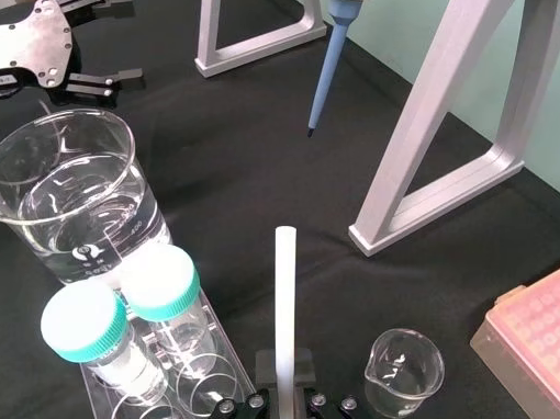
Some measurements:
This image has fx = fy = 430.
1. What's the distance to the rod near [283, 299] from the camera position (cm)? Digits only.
15.6
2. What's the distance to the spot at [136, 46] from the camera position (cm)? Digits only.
53.1
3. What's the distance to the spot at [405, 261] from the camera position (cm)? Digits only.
33.0
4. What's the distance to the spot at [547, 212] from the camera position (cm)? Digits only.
35.1
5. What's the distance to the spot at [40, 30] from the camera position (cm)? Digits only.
32.3
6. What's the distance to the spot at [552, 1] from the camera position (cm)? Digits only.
23.4
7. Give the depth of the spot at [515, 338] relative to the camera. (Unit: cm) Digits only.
24.4
